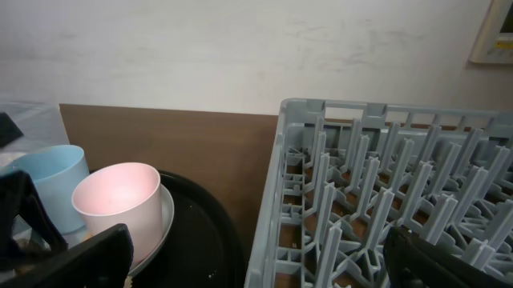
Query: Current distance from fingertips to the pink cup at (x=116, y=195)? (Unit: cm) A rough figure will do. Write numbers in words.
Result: Twenty-three centimetres.
